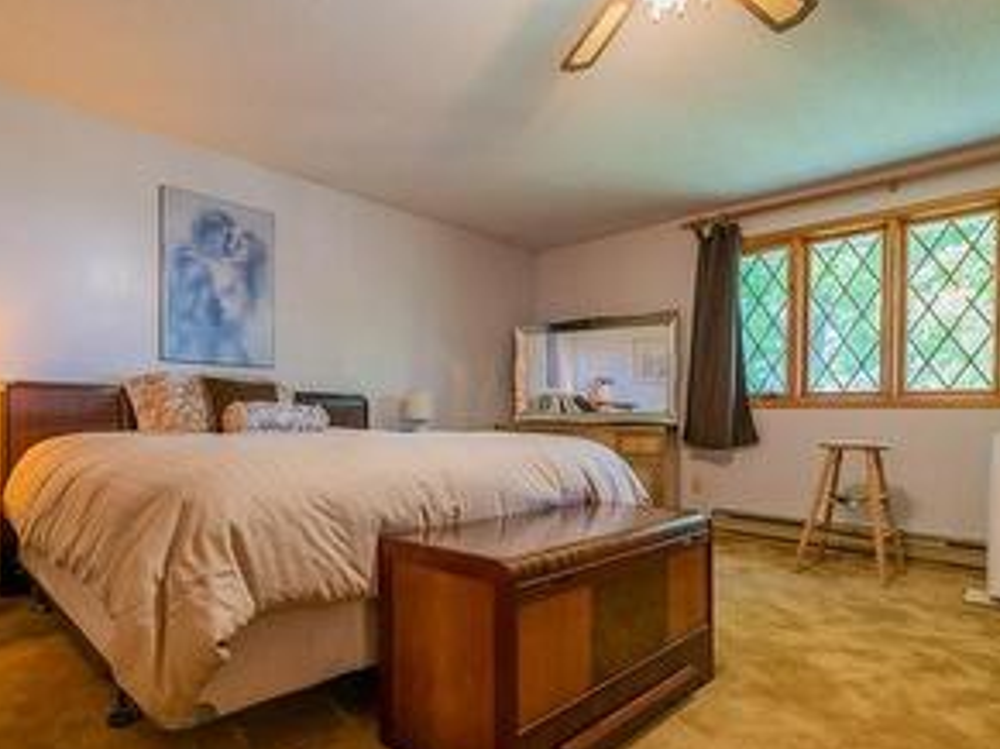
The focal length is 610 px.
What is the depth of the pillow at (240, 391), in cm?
312.9
